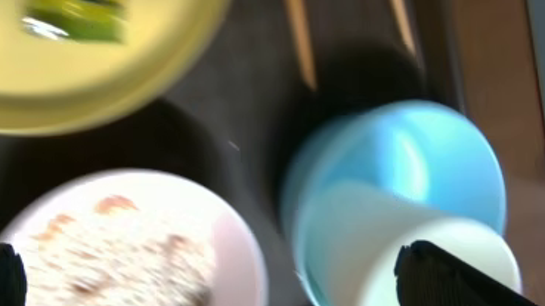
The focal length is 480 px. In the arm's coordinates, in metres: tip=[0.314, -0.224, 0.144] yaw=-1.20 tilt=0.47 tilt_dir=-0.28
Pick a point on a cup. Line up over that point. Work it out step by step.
Cup: at (359, 222)
Spot straight below the gripper: (118, 140)
Gap right in the image ≈ 0.098 m
Gap up in the image ≈ -0.030 m
Image right, in the arm's axes = (cos(yaw), sin(yaw)) = (cos(-1.20), sin(-1.20)) = (0.362, -0.932)
Image up, in the arm's axes = (-sin(yaw), cos(yaw)) = (0.932, 0.362)
Move = gap right * image right + gap up * image up = 0.098 * (0.362, -0.932) + (-0.030) * (0.932, 0.362) = (0.008, -0.102) m
Target = tip + move = (0.314, -0.224) + (0.008, -0.102) = (0.322, -0.326) m
Distance to move = sqrt(0.008^2 + (-0.102)^2) = 0.102 m
Lined up already (within 0.02 m)? 0.102 >= 0.02, so no
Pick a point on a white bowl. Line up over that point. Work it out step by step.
White bowl: at (160, 191)
Spot straight below the gripper: (118, 140)
Gap right in the image ≈ 0.016 m
Gap up in the image ≈ -0.019 m
Image right, in the arm's axes = (cos(yaw), sin(yaw)) = (cos(-1.20), sin(-1.20)) = (0.362, -0.932)
Image up, in the arm's axes = (-sin(yaw), cos(yaw)) = (0.932, 0.362)
Move = gap right * image right + gap up * image up = 0.016 * (0.362, -0.932) + (-0.019) * (0.932, 0.362) = (-0.012, -0.022) m
Target = tip + move = (0.314, -0.224) + (-0.012, -0.022) = (0.302, -0.246) m
Distance to move = sqrt((-0.012)^2 + (-0.022)^2) = 0.025 m
Lined up already (within 0.02 m)? 0.025 >= 0.02, so no
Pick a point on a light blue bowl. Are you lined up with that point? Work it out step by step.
Light blue bowl: at (405, 148)
Spot straight below the gripper: (118, 140)
Gap right in the image ≈ 0.161 m
Gap up in the image ≈ -0.009 m
Image right, in the arm's axes = (cos(yaw), sin(yaw)) = (cos(-1.20), sin(-1.20)) = (0.362, -0.932)
Image up, in the arm's axes = (-sin(yaw), cos(yaw)) = (0.932, 0.362)
Move = gap right * image right + gap up * image up = 0.161 * (0.362, -0.932) + (-0.009) * (0.932, 0.362) = (0.050, -0.153) m
Target = tip + move = (0.314, -0.224) + (0.050, -0.153) = (0.364, -0.377) m
Distance to move = sqrt(0.050^2 + (-0.153)^2) = 0.161 m
Lined up (within 0.02 m)? 0.161 >= 0.02, so no
